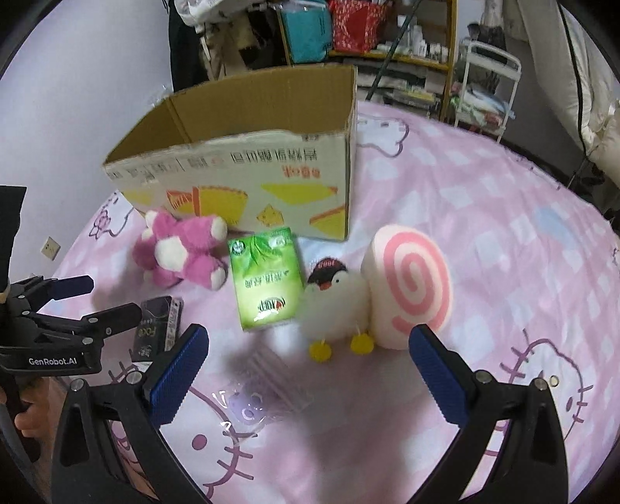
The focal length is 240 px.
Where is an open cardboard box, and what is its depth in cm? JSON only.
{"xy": [248, 170], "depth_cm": 15.1}
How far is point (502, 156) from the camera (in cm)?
26.7
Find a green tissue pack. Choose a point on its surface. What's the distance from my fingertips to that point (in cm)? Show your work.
Where the fingertips would meet: pixel (311, 323), depth ≈ 12.9 cm
Green tissue pack: pixel (266, 279), depth ≈ 17.5 cm
Ahead = object depth - fingertip depth = 17.5 - 12.9 = 4.6 cm
Right of the fingertips ≈ -3.3 cm
Down from the fingertips ≈ -2.0 cm
Total distance = √(ahead² + right² + down²) = √(4.6² + (-3.3)² + (-2.0)²) = 6.0 cm
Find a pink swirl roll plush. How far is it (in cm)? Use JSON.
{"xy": [410, 287], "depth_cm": 13.4}
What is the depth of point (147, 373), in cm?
6.2
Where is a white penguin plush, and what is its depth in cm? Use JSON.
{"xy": [333, 306], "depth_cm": 15.5}
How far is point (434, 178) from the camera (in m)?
0.241
